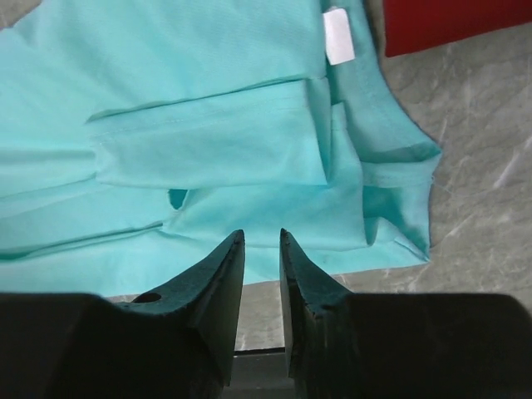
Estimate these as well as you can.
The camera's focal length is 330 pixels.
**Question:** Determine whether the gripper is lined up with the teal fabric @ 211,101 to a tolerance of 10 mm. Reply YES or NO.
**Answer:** NO

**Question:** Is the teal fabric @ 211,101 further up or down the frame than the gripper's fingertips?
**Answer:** up

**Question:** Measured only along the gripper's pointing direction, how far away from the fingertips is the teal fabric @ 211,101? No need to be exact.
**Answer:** 95 mm

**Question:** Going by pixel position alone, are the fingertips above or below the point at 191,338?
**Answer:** above

